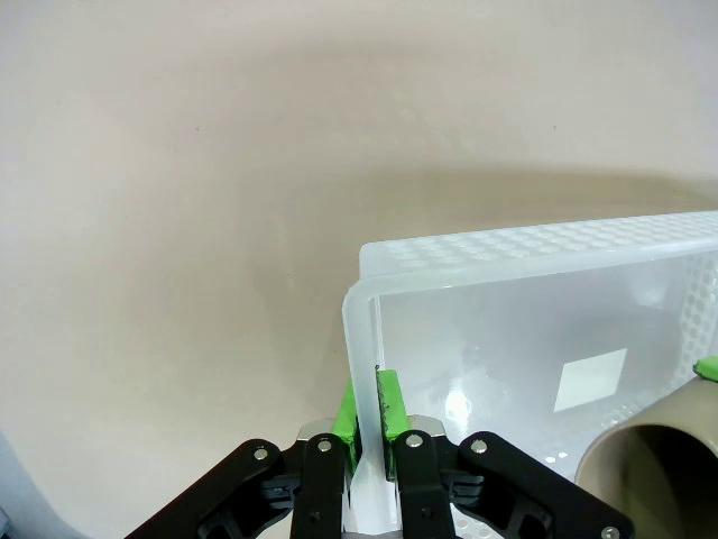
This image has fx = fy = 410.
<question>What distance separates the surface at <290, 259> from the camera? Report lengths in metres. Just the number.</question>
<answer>0.214</answer>
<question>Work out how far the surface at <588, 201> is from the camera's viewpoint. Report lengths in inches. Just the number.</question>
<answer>7.6</answer>
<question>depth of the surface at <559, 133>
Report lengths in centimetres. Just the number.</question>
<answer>18.2</answer>
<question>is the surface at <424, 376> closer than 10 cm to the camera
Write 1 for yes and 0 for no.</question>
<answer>0</answer>
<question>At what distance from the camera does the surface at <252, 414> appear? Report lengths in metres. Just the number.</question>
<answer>0.255</answer>
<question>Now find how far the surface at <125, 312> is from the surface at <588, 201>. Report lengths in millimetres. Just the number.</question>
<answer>287</answer>
